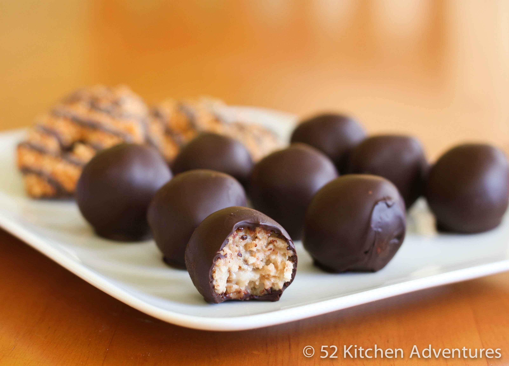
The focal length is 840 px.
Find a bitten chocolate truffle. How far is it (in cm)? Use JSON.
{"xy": [241, 257], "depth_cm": 23.2}
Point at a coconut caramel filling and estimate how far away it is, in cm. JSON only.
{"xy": [253, 263], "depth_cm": 23.2}
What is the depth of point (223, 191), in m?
0.260
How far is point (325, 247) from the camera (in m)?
0.255
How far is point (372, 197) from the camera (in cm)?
25.5
